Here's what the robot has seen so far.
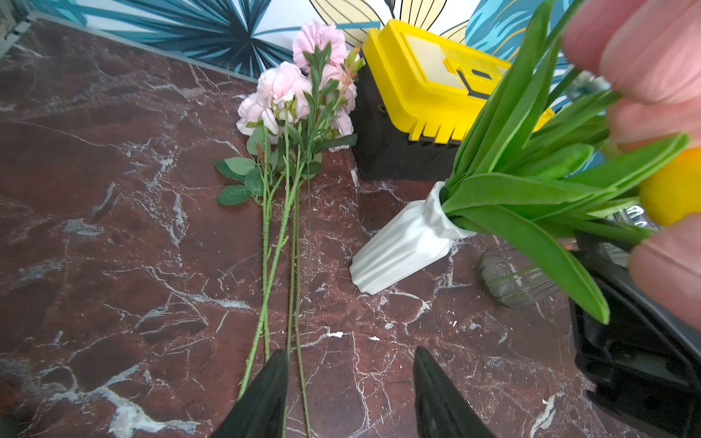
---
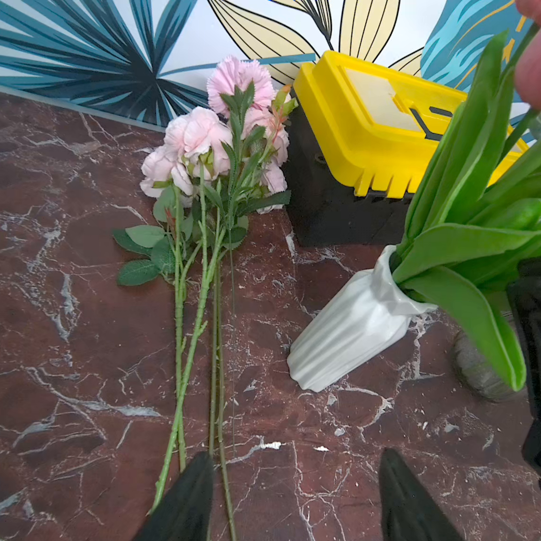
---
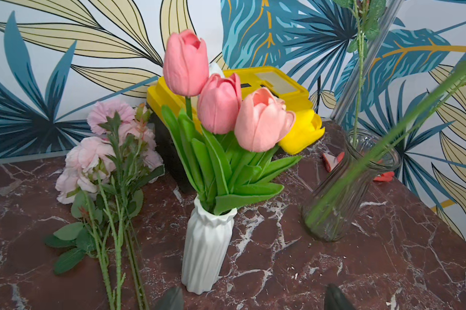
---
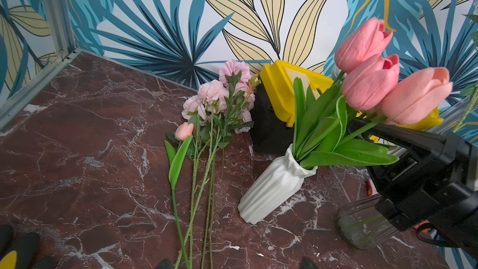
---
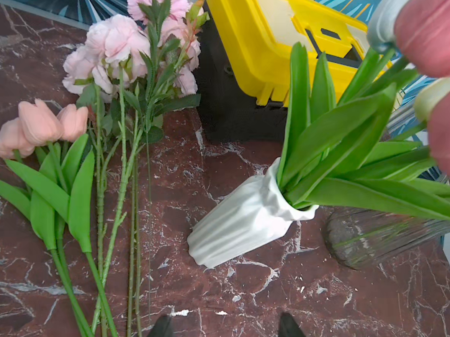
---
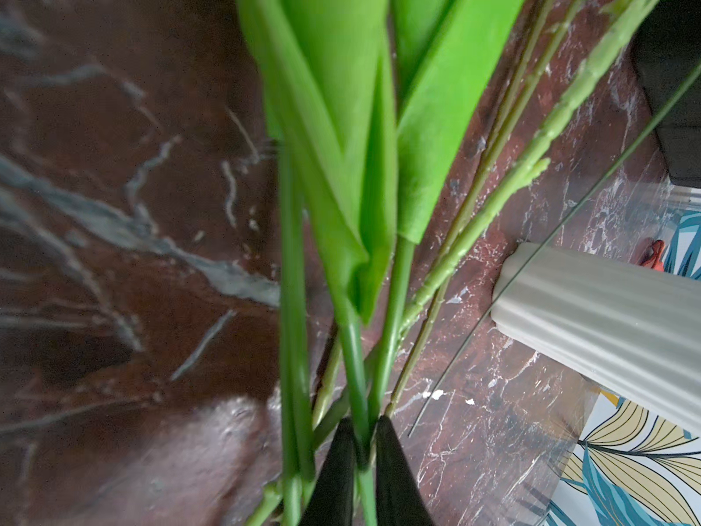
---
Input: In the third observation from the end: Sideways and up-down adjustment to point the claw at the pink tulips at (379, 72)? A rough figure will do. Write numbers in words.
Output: Right by twelve centimetres and up by seven centimetres
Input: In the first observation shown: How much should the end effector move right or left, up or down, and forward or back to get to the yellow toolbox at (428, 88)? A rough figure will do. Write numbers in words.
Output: Right by ten centimetres, up by nine centimetres and forward by twenty-eight centimetres
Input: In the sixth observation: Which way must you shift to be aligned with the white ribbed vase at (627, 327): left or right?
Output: Right
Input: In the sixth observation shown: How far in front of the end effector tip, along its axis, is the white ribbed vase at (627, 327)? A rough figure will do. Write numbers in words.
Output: Four centimetres
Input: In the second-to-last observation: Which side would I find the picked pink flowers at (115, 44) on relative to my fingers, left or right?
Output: Left
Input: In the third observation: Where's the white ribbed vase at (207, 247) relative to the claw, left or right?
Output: Left
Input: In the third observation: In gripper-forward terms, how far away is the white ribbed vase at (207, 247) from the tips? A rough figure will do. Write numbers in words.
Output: Sixteen centimetres
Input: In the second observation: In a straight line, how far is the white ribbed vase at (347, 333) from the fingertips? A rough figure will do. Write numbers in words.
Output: Sixteen centimetres
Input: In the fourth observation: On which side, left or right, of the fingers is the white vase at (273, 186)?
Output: Right
